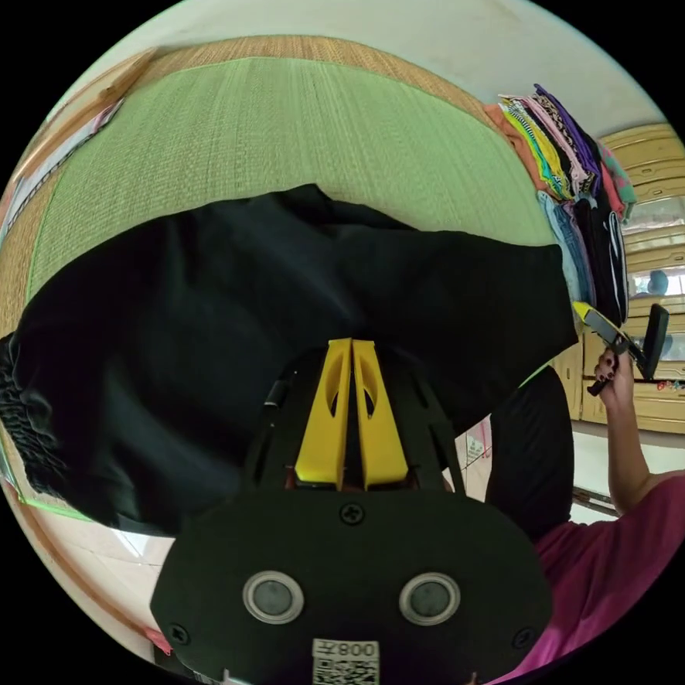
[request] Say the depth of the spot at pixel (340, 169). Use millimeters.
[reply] 302 millimeters or so.
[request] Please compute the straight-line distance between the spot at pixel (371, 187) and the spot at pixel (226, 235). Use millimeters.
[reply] It comes to 250 millimeters.
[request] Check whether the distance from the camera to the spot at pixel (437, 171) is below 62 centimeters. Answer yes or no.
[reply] Yes
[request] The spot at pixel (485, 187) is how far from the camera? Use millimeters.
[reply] 413 millimeters, roughly.
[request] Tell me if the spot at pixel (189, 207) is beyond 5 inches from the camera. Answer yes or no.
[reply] Yes
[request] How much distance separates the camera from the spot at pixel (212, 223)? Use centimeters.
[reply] It's 22.4 centimeters away.
